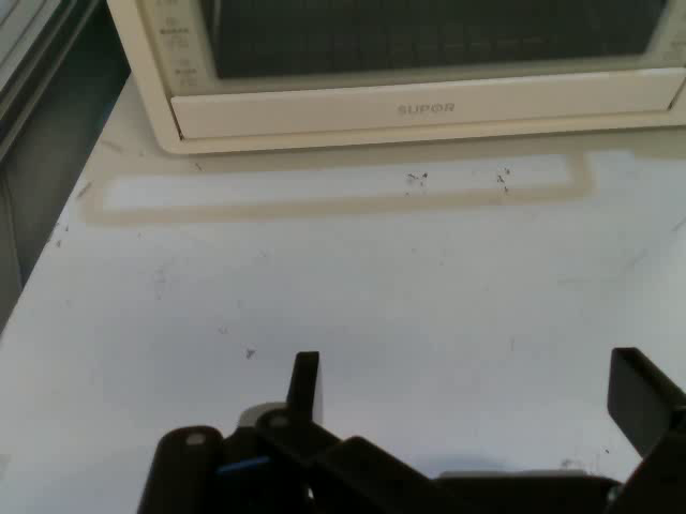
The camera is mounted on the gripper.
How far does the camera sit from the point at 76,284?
It's about 17.6 inches away.
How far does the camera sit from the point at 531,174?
It's about 19.5 inches away.
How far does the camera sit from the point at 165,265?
It's about 17.9 inches away.
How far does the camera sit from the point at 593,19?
It's about 17.9 inches away.
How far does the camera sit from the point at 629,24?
It's about 17.9 inches away.
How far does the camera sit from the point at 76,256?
It's about 18.2 inches away.
